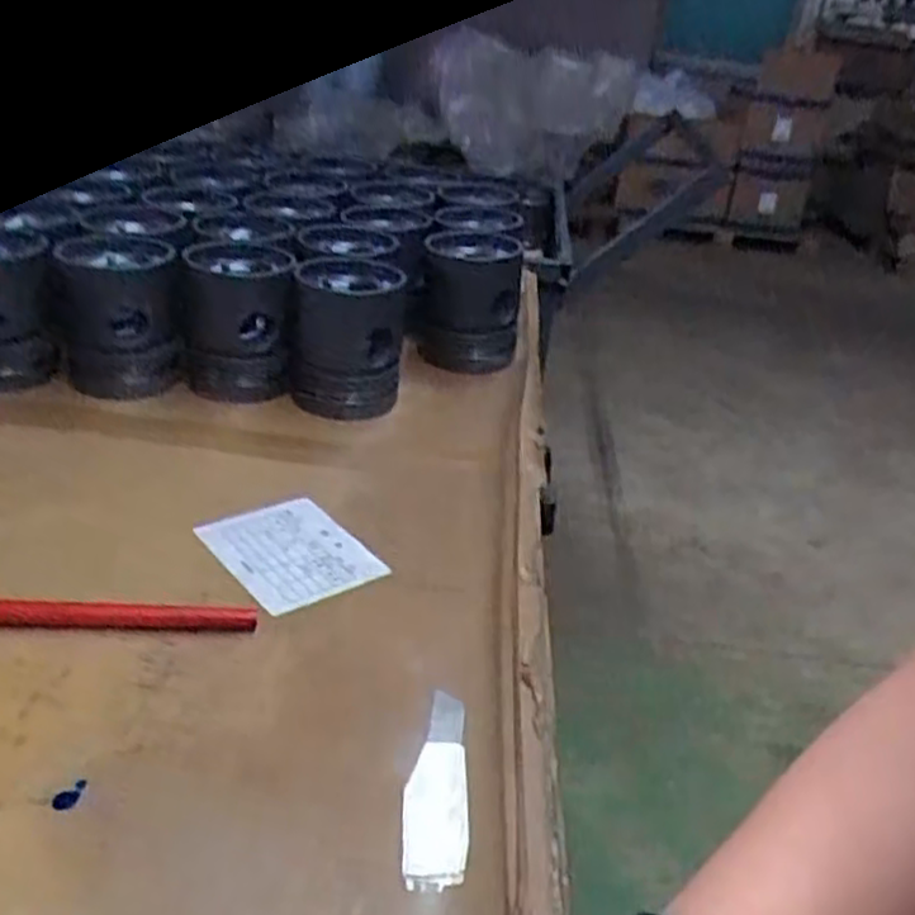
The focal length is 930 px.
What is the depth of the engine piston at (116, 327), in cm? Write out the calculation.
Edge pixels: (116, 235), (116, 400)
Physical size ≈ 14.0 cm
Size in the image = 400 − 235 = 165 px
Depth = focal length × physical size ÷ size in the image = 930 × 14.0 ÷ 165 = 78.9 cm
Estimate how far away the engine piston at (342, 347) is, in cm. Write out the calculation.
Edge pixels: (348, 257), (348, 420)
Physical size ≈ 14.6 cm
Size in the image = 420 − 257 = 163 px
Depth = focal length × physical size ÷ size in the image = 930 × 14.6 ÷ 163 = 83.3 cm
